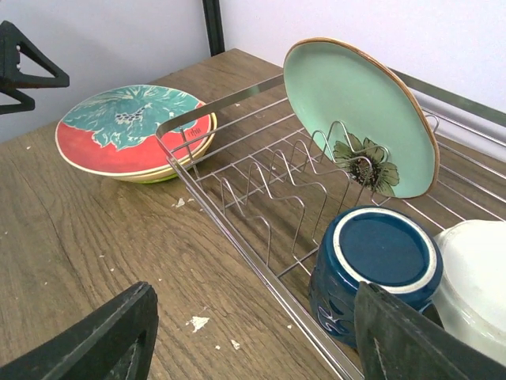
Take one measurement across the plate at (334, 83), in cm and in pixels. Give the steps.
Real size ≈ 19.1 cm
Opposite edges: (292, 47), (432, 186)
Size in pixels = √((432 - 292)² + (186 - 47)²) = 197 px
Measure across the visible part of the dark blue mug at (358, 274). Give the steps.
Real size ≈ 11.1 cm
Opposite edges: (309, 300), (430, 237)
Size in pixels = √((430 - 309)² + (300 - 237)²) = 136 px
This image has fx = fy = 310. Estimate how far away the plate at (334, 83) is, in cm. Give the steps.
Distance = focal length × real size / size in pixels = 310 × 19.1 / 197 = 30.1 cm
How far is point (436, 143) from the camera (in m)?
0.24
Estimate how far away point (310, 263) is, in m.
0.34
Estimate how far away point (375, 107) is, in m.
0.29
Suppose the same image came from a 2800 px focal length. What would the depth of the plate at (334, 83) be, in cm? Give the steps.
Distance = focal length × real size / size in pixels = 2800 × 19.1 / 197 = 271.5 cm
